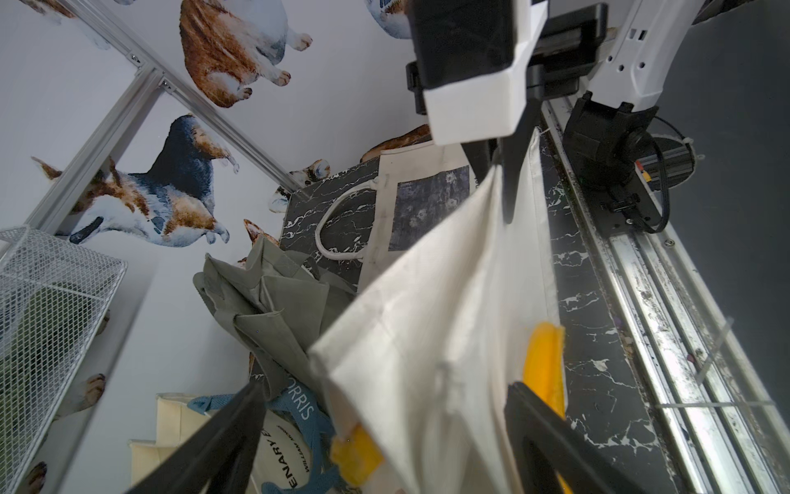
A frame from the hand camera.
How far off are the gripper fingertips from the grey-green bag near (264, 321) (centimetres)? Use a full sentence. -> The separation between the fingertips and the grey-green bag near (264, 321) measures 24.6 centimetres.
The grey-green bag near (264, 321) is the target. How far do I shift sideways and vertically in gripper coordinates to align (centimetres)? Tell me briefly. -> Move 13.2 centimetres left and 12.1 centimetres down.
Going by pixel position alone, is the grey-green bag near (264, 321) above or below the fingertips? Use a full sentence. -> In the camera image, the grey-green bag near (264, 321) is above the fingertips.
